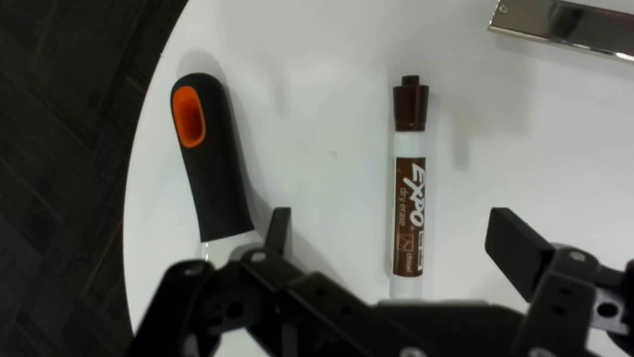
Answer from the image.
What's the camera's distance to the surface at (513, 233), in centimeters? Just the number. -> 13.9
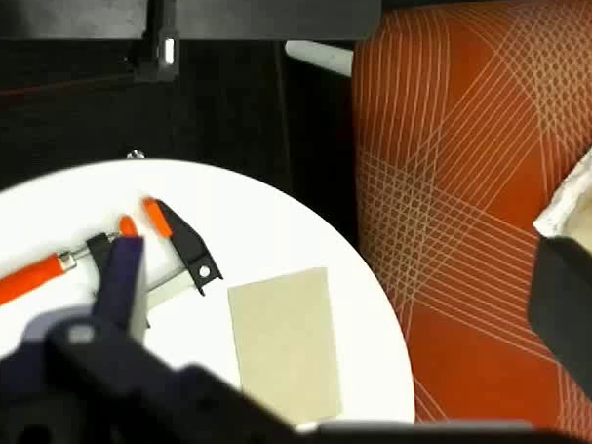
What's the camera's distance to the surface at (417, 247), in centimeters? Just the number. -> 116.5
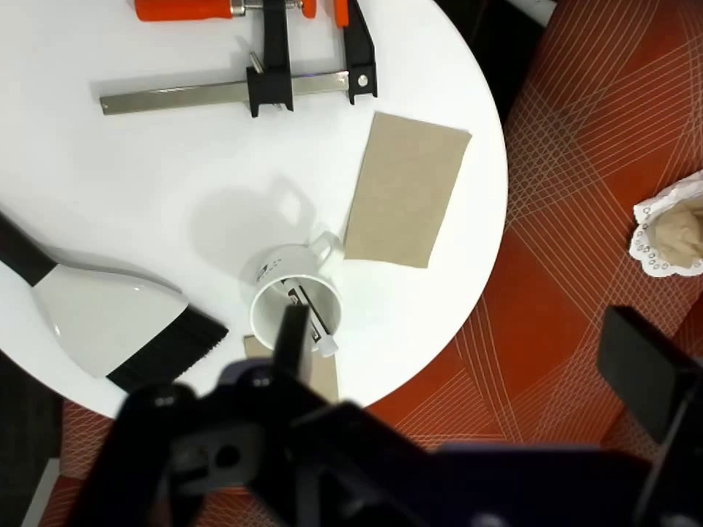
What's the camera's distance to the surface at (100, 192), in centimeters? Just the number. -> 54.2
